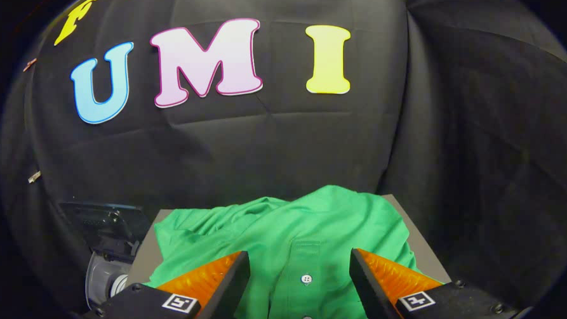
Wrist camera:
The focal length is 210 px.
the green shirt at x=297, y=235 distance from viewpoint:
18 centimetres
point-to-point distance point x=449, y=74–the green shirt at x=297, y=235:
73 centimetres
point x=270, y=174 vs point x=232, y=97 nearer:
Point x=232, y=97
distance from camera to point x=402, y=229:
20 centimetres
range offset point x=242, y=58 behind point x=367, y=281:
48 centimetres
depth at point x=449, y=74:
47 centimetres
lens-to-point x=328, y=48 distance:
59 centimetres
